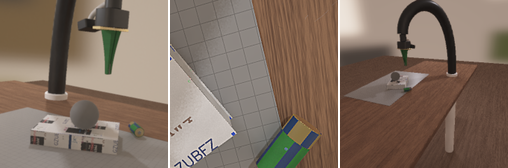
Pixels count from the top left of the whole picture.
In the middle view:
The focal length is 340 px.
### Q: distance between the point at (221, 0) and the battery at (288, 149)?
12.2cm

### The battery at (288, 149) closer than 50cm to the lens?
yep

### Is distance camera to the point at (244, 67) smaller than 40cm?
yep

